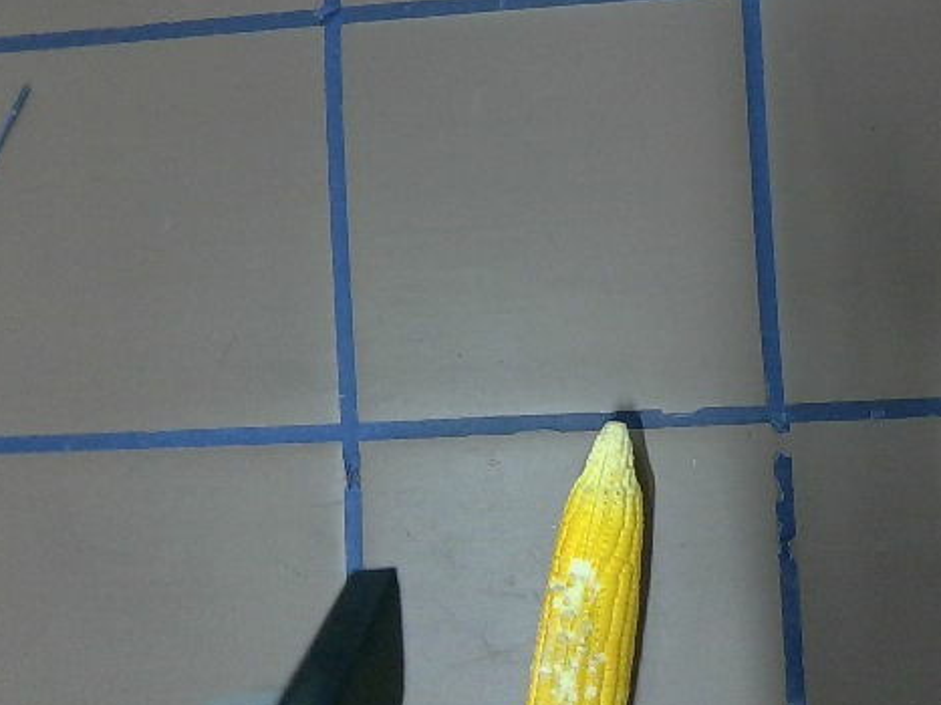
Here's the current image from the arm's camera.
| required lateral move for the corn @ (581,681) | left |
